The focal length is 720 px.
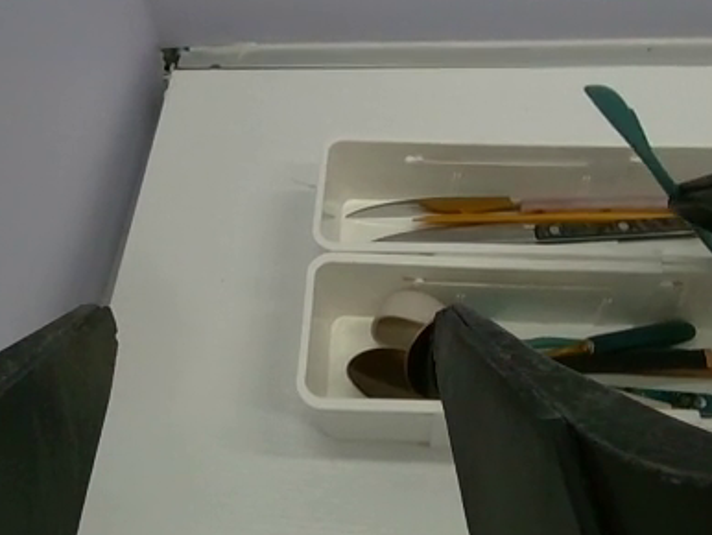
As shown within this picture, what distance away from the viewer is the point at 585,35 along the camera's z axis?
64.8 cm

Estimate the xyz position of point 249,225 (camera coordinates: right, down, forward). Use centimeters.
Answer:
(-7.7, -3.0, 51.8)

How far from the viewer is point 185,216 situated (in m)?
0.523

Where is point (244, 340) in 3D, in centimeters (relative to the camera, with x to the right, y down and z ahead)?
(-7.2, 4.7, 46.4)

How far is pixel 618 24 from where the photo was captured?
0.640 meters

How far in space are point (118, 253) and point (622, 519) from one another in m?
0.509

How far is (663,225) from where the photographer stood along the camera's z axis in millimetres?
497

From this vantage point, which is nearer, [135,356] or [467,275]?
[467,275]

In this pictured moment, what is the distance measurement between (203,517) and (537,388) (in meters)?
0.344

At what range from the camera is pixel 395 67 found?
634 mm

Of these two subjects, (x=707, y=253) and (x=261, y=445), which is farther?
(x=707, y=253)

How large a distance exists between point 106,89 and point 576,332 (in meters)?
0.385

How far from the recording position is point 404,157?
0.488 m

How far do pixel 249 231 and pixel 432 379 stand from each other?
19.1cm

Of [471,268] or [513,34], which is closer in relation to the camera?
[471,268]

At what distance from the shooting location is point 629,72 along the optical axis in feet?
1.983

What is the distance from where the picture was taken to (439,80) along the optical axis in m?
0.605
